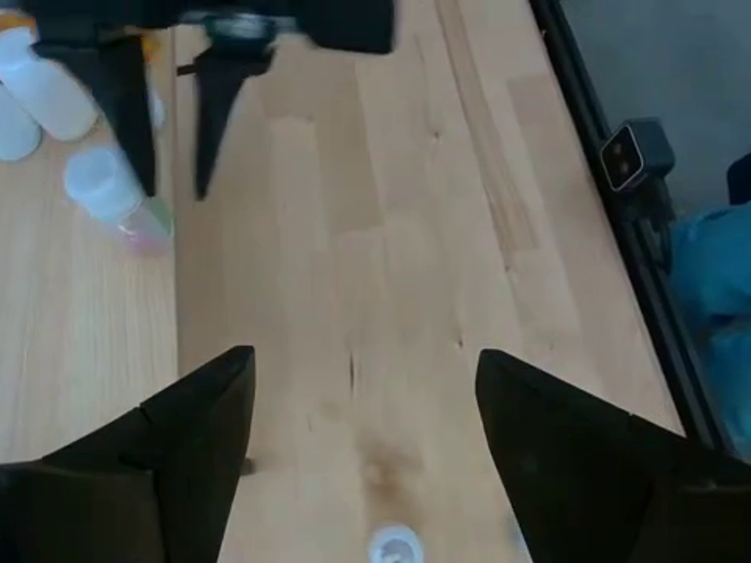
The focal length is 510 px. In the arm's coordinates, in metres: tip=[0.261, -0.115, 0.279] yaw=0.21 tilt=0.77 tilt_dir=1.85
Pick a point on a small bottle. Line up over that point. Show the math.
Small bottle: at (104, 188)
Spot straight below the gripper: (362, 472)
Gap right in the image ≈ -0.117 m
Gap up in the image ≈ 0.109 m
Image right, in the arm's axes = (cos(yaw), sin(yaw)) = (cos(0.21), sin(0.21)) = (0.978, 0.208)
Image up, in the arm's axes = (-sin(yaw), cos(yaw)) = (-0.208, 0.978)
Move = gap right × image right + gap up × image up = -0.117 × (0.978, 0.208) + 0.109 × (-0.208, 0.978) = (-0.137, 0.082) m
Goal = tip + move = (0.261, -0.115) + (-0.137, 0.082) = (0.124, -0.033) m
Length of the move = √((-0.137)² + 0.082²) = 0.160 m
Already lined up (within 0.02 m)? 0.160 ≥ 0.02, so no
